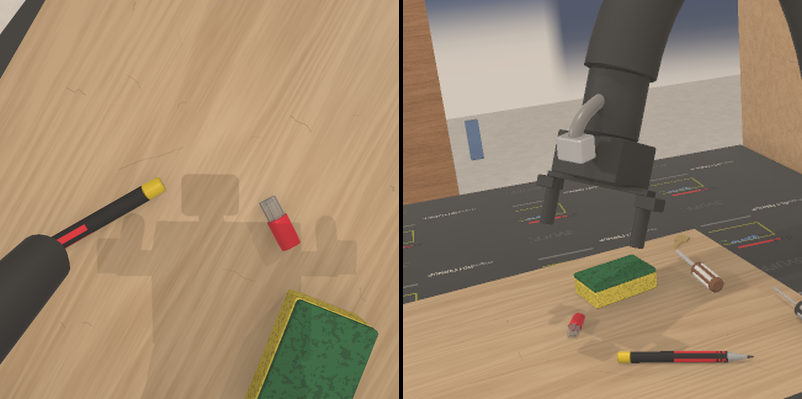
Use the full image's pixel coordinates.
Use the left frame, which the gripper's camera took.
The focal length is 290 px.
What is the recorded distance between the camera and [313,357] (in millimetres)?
181

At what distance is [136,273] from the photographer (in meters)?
0.212

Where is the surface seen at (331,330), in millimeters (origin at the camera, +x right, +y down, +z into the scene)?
(85, 84, 180)

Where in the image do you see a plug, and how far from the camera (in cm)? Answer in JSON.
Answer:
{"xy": [279, 223], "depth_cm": 19.7}

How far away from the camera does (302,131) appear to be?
0.207m

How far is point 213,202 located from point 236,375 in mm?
127

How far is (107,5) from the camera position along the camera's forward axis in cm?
21.1

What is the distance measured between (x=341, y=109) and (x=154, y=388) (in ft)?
0.801

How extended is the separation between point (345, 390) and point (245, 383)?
0.068 metres

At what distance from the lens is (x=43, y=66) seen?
0.699 ft

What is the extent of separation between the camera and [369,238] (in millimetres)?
206

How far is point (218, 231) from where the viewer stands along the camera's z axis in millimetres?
210

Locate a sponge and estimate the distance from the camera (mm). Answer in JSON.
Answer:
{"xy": [312, 352], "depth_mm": 181}

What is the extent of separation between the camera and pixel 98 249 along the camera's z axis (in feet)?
0.699

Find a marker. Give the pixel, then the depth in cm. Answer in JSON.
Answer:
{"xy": [110, 212], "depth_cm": 20.1}

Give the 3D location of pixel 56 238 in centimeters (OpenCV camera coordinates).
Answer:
(-9.5, 2.6, 20.3)

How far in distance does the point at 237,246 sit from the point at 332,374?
0.102 metres
